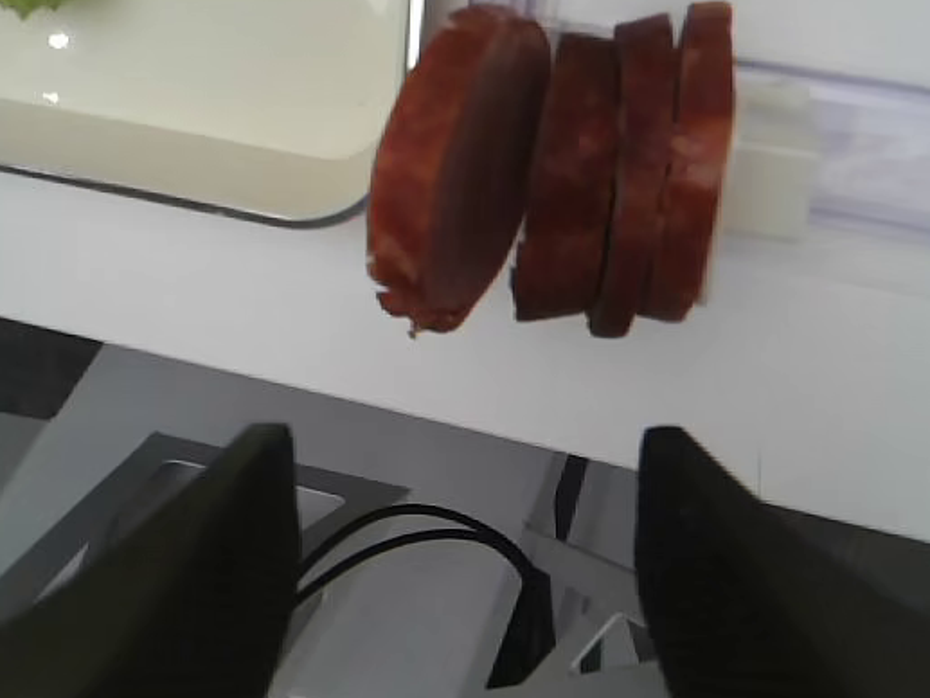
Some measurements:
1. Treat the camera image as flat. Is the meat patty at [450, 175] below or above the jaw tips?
above
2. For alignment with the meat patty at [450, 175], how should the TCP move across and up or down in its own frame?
left: 0.3 cm and up: 3.0 cm
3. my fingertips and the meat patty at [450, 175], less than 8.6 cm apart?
yes
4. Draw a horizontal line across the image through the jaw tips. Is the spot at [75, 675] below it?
yes
